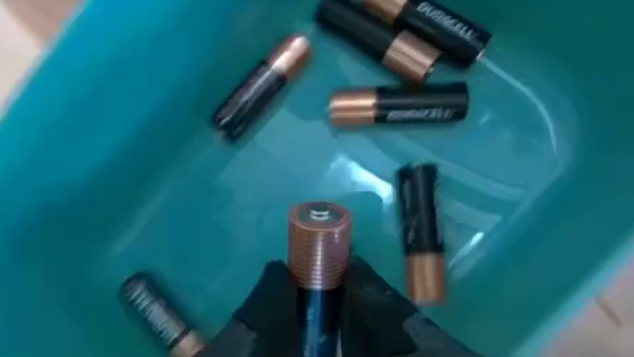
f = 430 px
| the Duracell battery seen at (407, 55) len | 0.049 m |
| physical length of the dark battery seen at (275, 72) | 0.047 m |
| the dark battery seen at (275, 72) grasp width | 0.013 m |
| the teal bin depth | 0.165 m |
